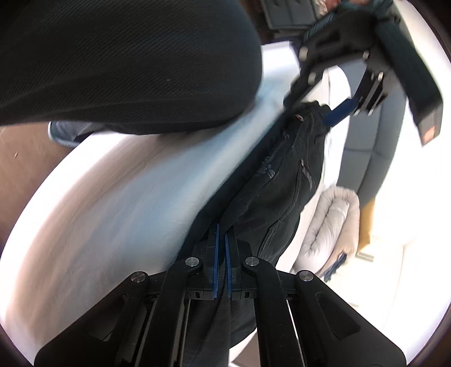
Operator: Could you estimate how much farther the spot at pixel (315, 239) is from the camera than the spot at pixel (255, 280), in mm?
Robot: 999 mm
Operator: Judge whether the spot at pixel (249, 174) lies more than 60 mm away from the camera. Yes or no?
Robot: yes
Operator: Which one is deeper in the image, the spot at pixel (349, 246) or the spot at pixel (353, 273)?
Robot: the spot at pixel (353, 273)
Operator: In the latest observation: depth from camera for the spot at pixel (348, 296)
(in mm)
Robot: 1768 mm
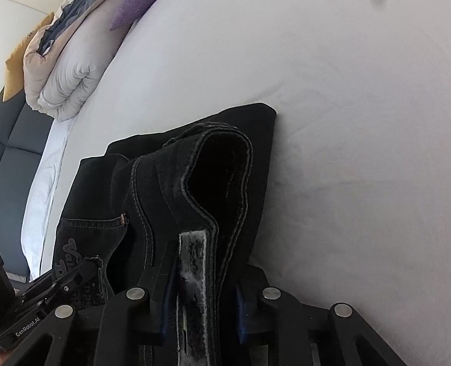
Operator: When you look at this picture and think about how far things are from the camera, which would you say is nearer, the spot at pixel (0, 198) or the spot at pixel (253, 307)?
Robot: the spot at pixel (253, 307)
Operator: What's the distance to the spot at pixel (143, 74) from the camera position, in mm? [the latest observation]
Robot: 377 mm
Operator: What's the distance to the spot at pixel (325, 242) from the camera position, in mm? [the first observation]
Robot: 1021 mm
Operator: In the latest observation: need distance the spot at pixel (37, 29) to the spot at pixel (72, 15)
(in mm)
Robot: 221 mm
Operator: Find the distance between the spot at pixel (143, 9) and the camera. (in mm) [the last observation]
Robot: 714 mm
